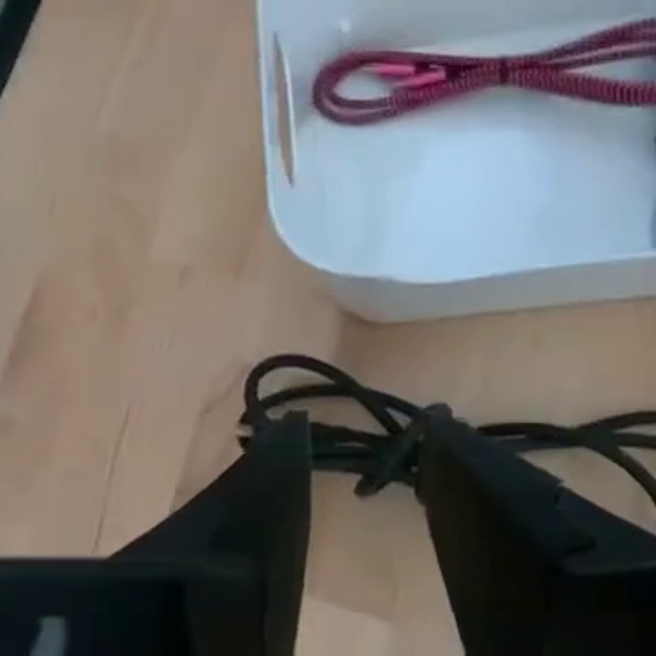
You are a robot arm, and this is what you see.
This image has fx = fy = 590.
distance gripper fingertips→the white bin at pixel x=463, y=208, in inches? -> 6.2
